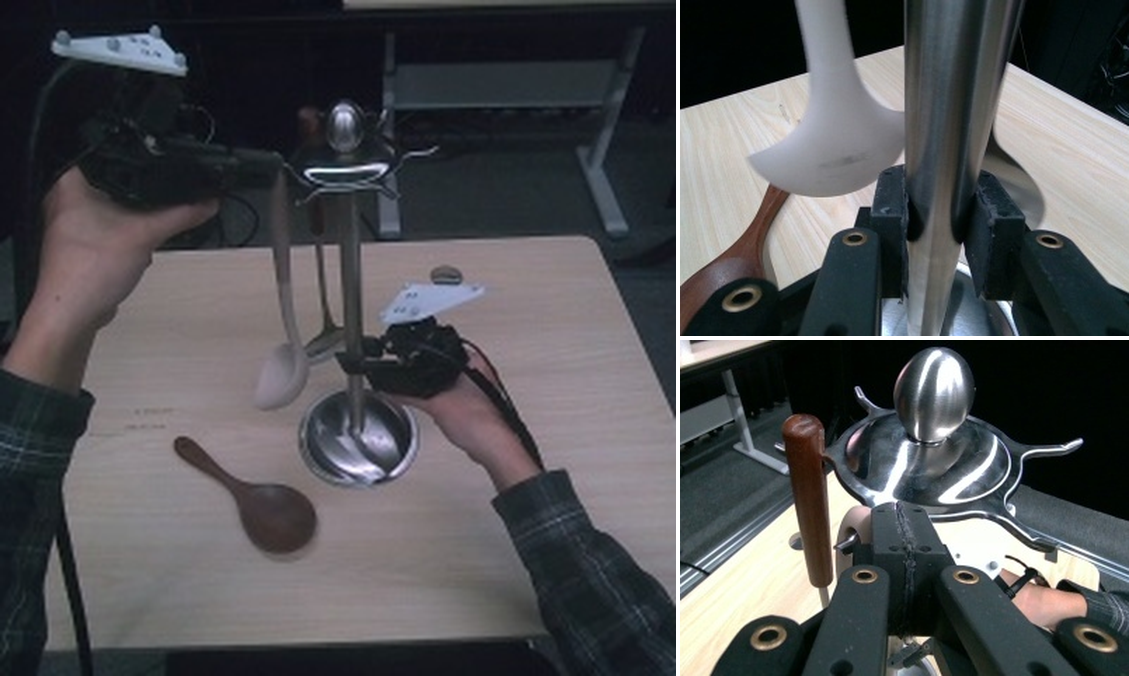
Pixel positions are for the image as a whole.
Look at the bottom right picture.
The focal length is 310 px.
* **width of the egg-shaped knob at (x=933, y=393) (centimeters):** 3.4
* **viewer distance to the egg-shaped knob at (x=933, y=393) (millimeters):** 117
